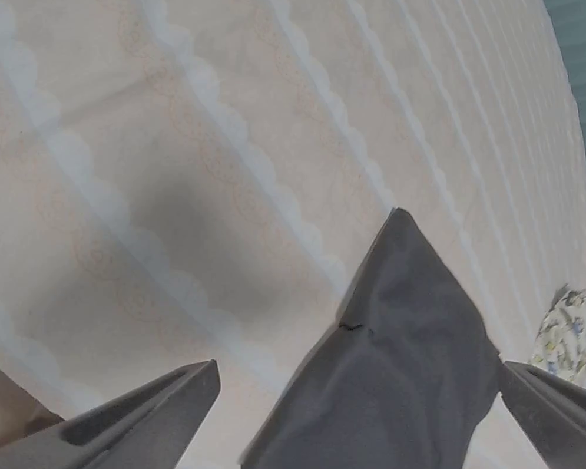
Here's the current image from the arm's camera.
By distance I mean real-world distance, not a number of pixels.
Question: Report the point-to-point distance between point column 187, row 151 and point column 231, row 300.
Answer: It comes to 3.2 inches.

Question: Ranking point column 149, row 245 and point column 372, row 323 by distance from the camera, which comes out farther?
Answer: point column 372, row 323

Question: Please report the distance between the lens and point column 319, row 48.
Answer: 7.7 inches, roughly.

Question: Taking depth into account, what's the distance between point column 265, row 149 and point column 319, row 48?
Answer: I get 3.5 inches.

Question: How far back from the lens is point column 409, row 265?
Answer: 8.9 inches.

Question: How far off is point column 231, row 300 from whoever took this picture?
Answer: The depth is 6.7 inches.

